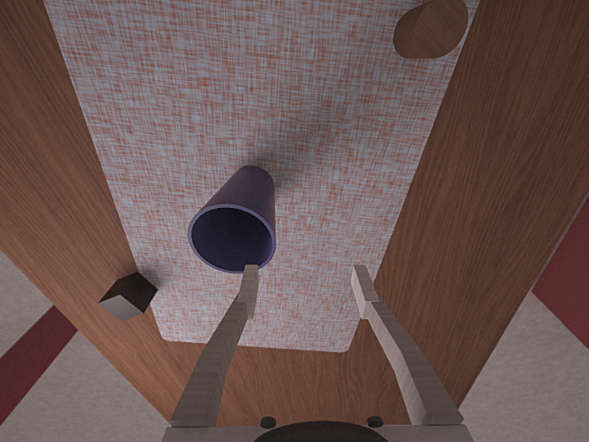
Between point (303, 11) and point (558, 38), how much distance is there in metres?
0.216

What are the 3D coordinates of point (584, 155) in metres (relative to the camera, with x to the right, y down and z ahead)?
(0.308, -0.070, 0.264)

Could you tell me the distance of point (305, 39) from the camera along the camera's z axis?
8.41 inches

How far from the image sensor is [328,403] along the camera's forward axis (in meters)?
0.605

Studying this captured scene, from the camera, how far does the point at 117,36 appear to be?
21.5 cm

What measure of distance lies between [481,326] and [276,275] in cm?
36.8

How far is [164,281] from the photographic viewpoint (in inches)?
14.99

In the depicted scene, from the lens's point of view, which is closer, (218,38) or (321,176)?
(218,38)

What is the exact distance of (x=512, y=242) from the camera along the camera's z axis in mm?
329

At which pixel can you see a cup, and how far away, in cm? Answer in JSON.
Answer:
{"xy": [237, 228], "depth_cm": 26.1}

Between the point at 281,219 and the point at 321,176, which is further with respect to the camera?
the point at 281,219

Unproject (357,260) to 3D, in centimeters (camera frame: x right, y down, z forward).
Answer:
(8.9, 5.6, 35.1)

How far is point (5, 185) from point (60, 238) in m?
0.083

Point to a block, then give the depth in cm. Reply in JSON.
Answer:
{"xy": [128, 296], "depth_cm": 34.4}

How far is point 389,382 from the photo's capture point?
543mm

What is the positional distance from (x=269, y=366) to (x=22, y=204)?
478mm

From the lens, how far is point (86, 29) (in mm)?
213

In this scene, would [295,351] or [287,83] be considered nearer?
[287,83]

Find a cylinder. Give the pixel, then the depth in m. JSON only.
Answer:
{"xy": [431, 29], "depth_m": 0.171}

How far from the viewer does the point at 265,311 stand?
416 millimetres
